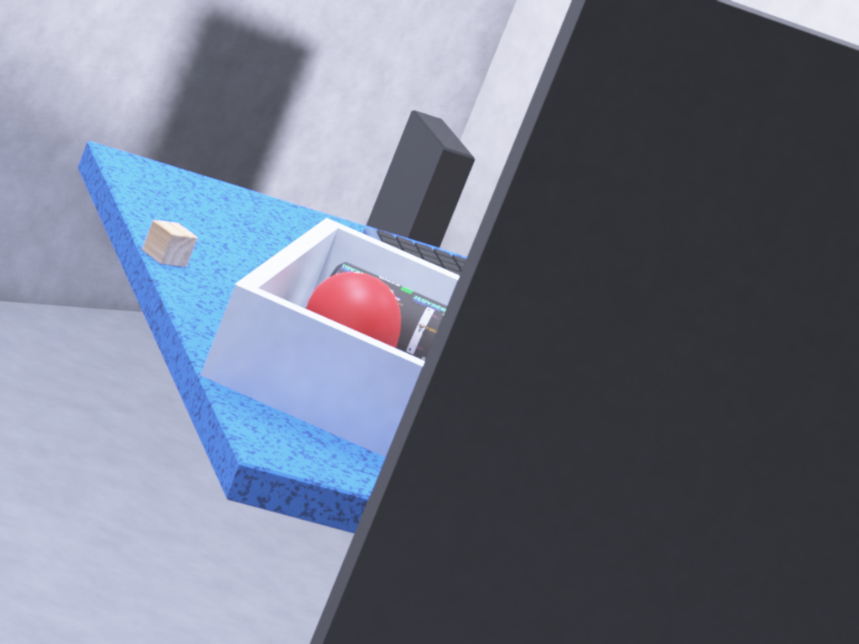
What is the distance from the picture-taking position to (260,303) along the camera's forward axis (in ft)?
7.237

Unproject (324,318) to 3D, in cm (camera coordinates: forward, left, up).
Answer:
(221.1, 7.7, 0.3)

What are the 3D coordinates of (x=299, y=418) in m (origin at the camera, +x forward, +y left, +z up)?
(2.217, 0.096, -0.071)

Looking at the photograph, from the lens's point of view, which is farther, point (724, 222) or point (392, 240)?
point (392, 240)

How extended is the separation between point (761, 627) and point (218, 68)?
3.521 meters

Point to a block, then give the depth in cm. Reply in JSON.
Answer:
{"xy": [169, 243], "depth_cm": 245.5}

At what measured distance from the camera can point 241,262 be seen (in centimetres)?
256.0

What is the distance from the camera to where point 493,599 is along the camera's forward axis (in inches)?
71.69

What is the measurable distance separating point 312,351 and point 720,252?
1.658 feet

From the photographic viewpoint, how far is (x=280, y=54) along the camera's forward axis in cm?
538.1

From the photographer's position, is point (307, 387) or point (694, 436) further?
point (307, 387)

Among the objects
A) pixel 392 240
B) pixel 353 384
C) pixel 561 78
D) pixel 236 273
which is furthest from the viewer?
pixel 392 240

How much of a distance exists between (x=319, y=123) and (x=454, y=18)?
0.346 metres

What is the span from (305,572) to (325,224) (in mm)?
2098

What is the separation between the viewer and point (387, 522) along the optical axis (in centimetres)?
178.5

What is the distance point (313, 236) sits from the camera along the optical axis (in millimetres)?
2424

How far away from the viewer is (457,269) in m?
2.750

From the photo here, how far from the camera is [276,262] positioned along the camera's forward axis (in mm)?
2305
